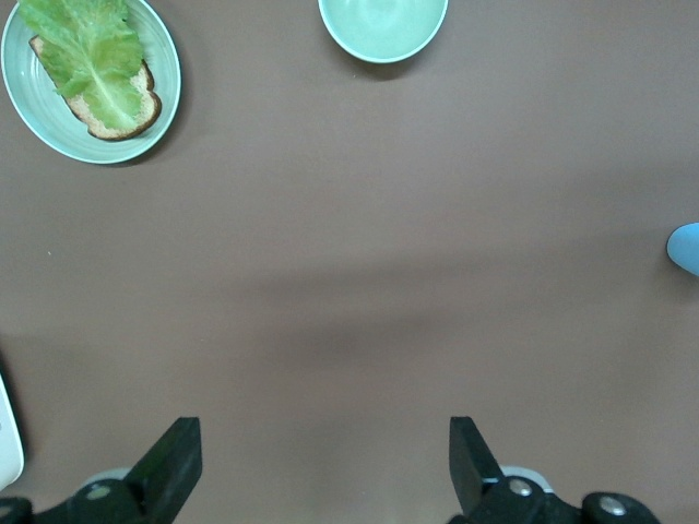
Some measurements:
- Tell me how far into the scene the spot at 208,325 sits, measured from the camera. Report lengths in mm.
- 568 millimetres.
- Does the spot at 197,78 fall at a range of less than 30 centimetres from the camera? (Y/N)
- N
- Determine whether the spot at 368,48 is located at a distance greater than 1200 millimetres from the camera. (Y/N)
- N
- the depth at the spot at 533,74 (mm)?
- It's roughly 500 millimetres from the lens.
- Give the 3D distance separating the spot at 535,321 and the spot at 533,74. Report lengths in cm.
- They're about 31.0 centimetres apart.
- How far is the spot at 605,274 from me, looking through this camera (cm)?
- I'd estimate 55.0 centimetres.
